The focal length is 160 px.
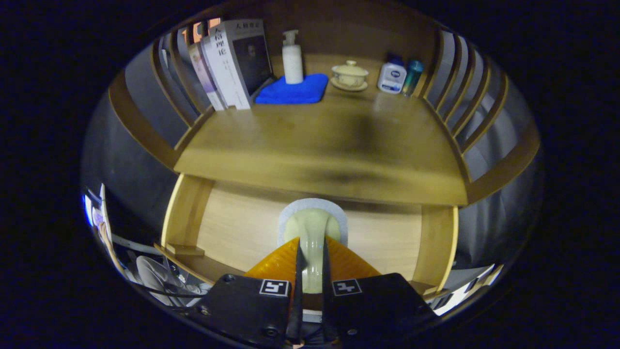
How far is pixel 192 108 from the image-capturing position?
0.21 metres

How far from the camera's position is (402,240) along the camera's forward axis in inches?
9.39

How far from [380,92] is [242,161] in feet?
1.20

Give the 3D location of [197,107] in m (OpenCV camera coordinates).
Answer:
(-0.252, -0.173, 0.228)

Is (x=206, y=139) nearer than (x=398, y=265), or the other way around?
(x=398, y=265)

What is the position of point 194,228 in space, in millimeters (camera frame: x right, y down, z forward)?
(-256, 125, 241)

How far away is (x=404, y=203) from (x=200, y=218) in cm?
38.3

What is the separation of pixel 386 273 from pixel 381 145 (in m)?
0.26

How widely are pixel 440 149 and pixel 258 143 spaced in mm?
328

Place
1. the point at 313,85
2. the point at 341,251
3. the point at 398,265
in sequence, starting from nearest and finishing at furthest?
the point at 341,251, the point at 398,265, the point at 313,85

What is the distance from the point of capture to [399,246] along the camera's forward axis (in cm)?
23.3

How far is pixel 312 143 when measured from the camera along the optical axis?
226mm

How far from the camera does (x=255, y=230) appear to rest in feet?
0.85

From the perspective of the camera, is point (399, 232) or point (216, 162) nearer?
point (216, 162)

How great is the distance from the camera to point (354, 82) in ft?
0.89

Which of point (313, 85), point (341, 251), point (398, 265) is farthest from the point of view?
point (313, 85)

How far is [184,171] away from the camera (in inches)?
8.21

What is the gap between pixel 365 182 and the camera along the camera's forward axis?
0.19m

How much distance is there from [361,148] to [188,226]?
1.203ft

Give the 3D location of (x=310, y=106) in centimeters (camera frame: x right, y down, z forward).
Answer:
(-0.8, -15.8, 27.4)

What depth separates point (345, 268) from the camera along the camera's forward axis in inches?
3.23

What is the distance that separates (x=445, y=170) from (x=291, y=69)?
15.65 inches
